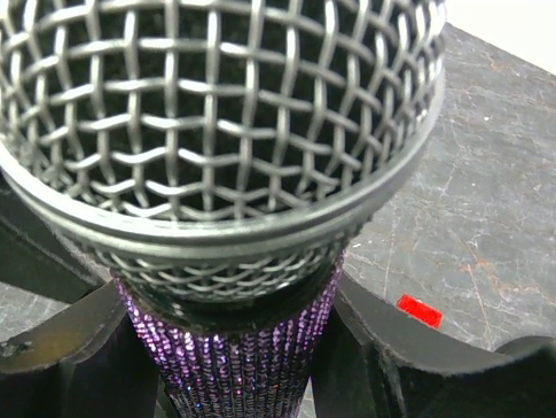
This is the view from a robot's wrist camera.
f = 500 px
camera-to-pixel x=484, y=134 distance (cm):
55.1
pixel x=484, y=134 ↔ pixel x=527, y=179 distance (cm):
6.5
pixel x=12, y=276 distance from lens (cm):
18.4
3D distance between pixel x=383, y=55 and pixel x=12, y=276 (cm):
17.8
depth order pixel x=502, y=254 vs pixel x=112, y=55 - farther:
pixel x=502, y=254
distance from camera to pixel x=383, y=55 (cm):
5.4
